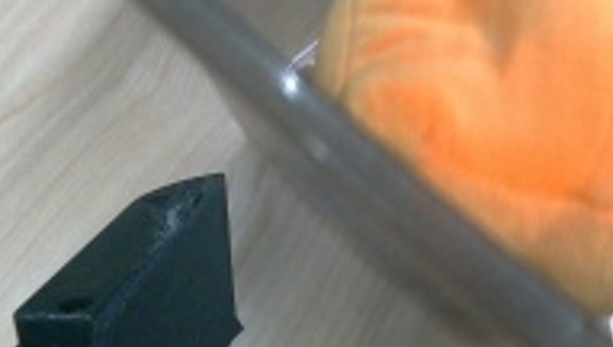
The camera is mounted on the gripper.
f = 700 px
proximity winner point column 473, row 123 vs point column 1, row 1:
Point column 473, row 123
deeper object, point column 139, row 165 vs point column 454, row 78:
Point column 139, row 165
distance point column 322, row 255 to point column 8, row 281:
112 mm
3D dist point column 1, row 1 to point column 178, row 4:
204 mm
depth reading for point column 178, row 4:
144 mm
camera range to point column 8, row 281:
264 mm
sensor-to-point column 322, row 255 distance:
252 mm
